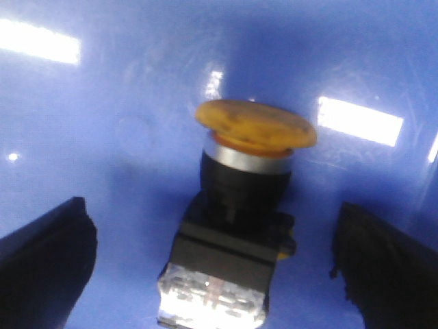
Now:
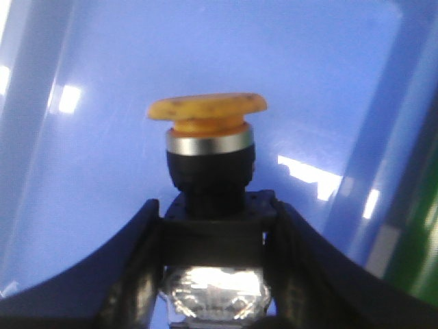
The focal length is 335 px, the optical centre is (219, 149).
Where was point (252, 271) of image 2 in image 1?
moved
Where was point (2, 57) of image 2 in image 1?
out of view
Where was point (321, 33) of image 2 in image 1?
out of view
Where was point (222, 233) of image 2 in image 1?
moved
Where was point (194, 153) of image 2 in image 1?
moved
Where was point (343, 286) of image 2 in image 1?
on the gripper
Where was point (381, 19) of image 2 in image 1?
out of view
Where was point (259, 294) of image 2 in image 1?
moved
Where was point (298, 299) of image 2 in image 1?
on the gripper
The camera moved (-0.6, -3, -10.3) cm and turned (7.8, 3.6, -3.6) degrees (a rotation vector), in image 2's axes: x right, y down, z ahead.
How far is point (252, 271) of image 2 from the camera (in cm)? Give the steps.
In image 1: it moved, so can't triangulate
Depth by eye ≈ 10.6 cm
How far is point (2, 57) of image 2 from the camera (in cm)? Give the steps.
In image 1: out of view, so can't triangulate
Depth by eye ≈ 21.1 cm
